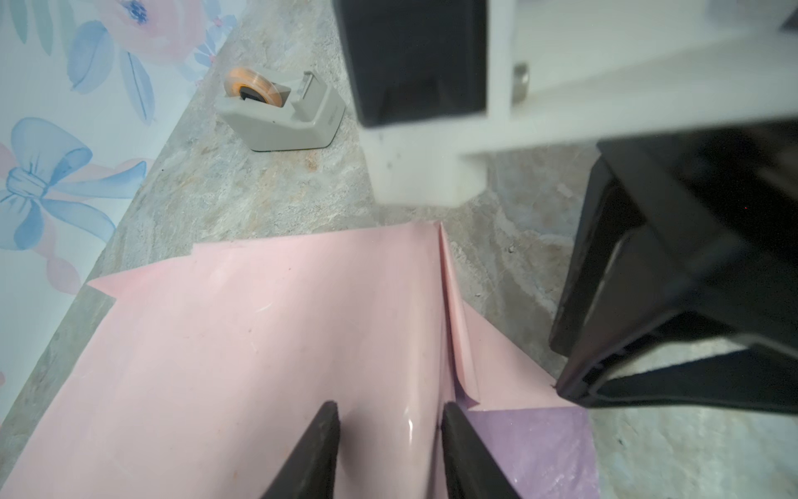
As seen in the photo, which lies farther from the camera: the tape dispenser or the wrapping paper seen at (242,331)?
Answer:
the tape dispenser
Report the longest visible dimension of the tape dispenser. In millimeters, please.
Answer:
122 mm
